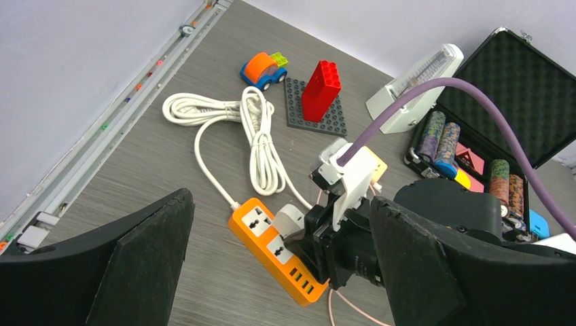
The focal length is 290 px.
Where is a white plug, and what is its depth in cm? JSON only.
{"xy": [289, 219], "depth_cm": 36.5}
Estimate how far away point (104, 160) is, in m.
0.41
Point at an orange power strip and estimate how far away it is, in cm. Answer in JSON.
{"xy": [250, 220], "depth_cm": 40.2}
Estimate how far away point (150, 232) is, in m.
0.10
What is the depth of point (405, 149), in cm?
65.4
